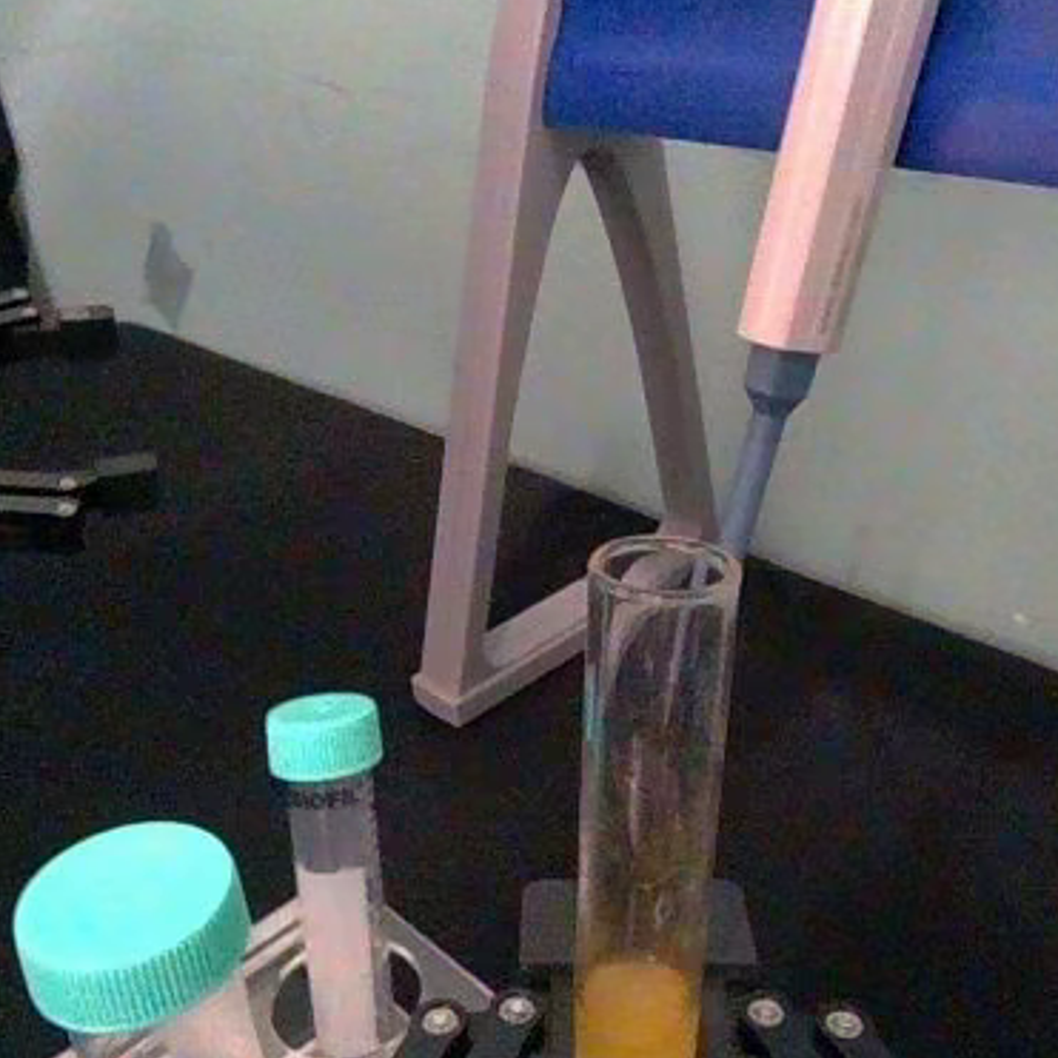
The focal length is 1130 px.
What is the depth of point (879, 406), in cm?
44.7
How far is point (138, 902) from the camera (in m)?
0.17
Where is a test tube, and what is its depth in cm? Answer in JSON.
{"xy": [323, 737], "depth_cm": 20.8}
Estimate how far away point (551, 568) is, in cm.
51.5
